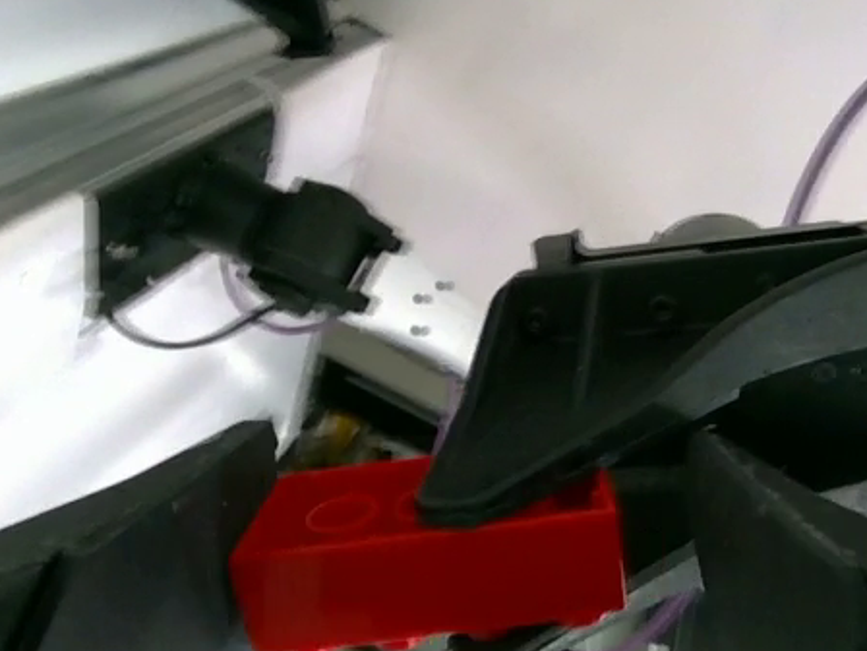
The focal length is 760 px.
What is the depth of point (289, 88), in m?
0.605
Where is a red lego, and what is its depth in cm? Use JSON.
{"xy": [337, 568], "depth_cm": 12.3}
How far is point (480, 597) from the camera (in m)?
0.126
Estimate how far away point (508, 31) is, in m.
0.706
